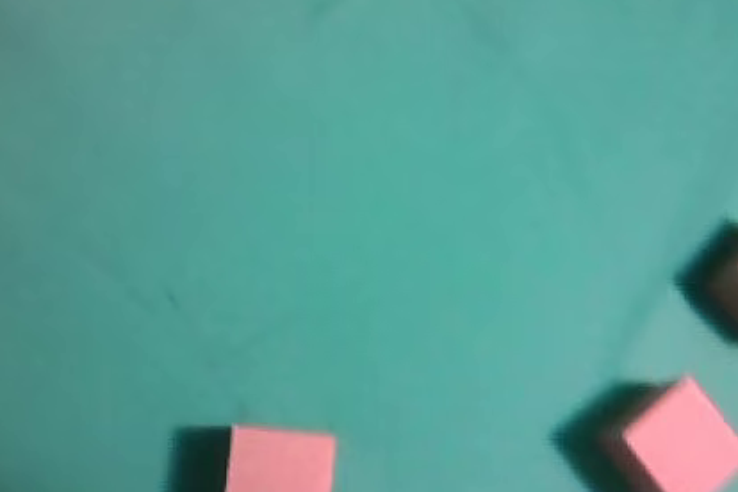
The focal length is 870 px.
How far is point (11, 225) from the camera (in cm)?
28.9
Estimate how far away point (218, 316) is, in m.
0.291
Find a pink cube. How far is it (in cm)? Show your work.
Pixel: (678, 451)
Endpoints: (633, 486), (721, 416)
Size in pixels = √((721 - 633)² + (486 - 416)²) = 112 px
Real size ≈ 3.7 cm
Distance = focal length · real size / size in pixels = 870 · 3.7 / 112 = 28.7 cm
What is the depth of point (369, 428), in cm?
29.1
